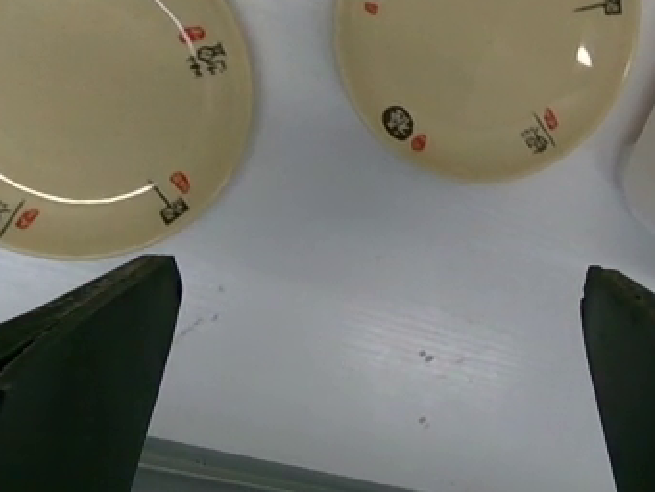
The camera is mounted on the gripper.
The estimated depth of point (542, 29) from the camera is 0.355 meters.
The estimated depth of point (106, 464) from the camera is 0.124 meters.
The estimated depth of point (6, 131) from the camera is 0.339 meters.
